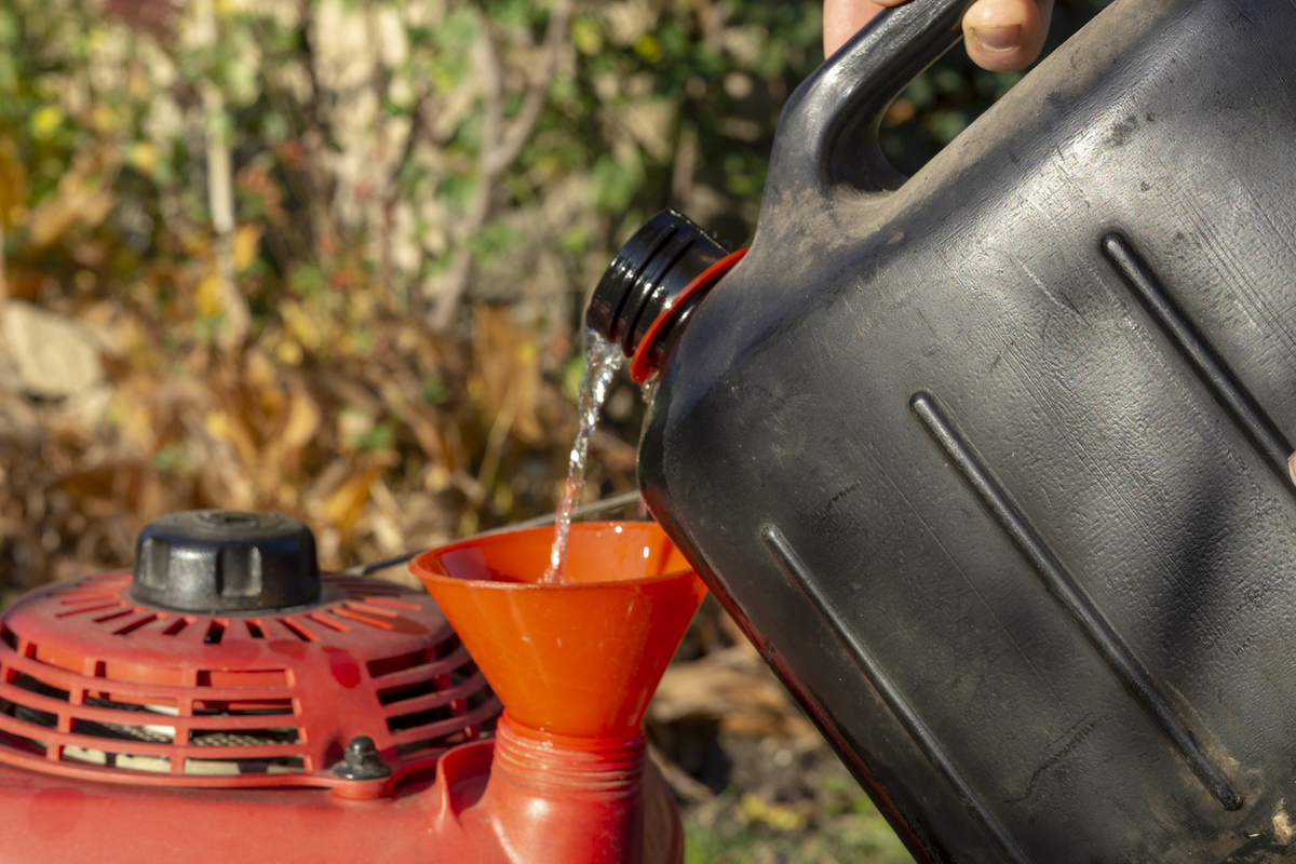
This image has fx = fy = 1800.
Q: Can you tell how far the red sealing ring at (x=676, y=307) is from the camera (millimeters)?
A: 643
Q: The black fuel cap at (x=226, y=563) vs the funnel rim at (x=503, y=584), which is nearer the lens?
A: funnel rim
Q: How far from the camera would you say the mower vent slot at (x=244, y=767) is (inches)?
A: 26.3
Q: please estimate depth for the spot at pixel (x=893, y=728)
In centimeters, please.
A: 61.7
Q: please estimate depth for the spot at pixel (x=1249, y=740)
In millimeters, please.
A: 577
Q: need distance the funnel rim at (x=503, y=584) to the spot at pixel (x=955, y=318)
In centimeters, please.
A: 17.5
